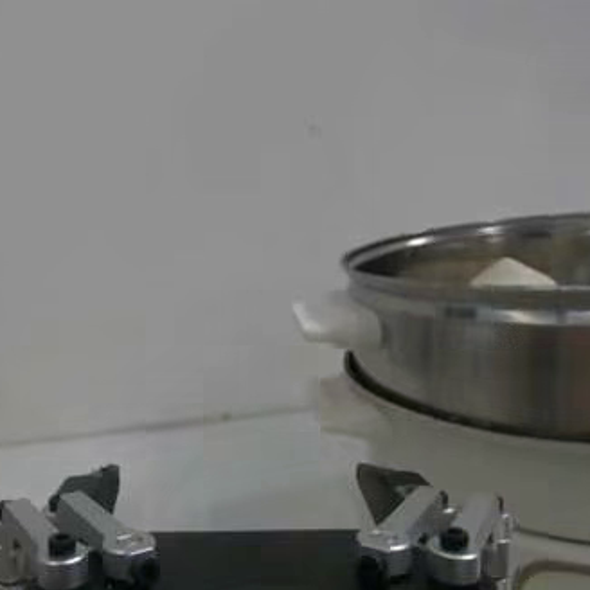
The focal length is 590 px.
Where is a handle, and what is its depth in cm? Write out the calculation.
Pixel: (337, 322)
Edges: (297, 321), (378, 321)
Size in pixels = 378 - 297 = 81 px
Real size: about 5.0 cm
Distance = focal length * real size / size in pixels = 590 * 5.0 / 81 = 36.4 cm
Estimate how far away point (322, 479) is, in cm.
55.8
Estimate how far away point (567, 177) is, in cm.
65.6
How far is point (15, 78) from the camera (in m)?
0.622
